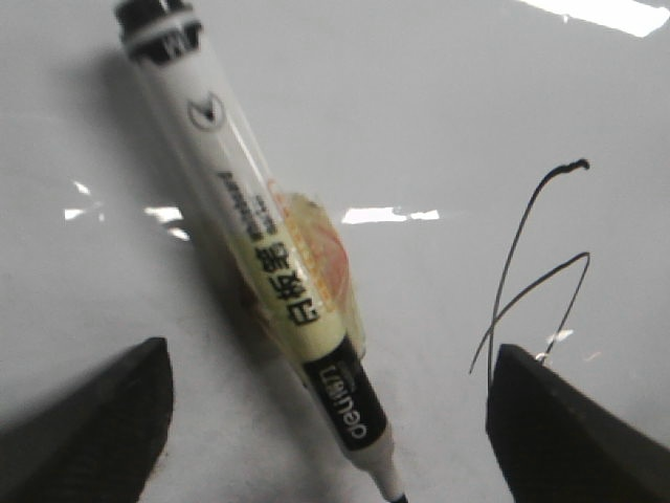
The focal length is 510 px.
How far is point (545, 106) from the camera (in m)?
0.183
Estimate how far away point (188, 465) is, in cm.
13.4
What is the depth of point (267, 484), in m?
0.145
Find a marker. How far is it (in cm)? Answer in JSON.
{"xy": [199, 114], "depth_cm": 10.3}
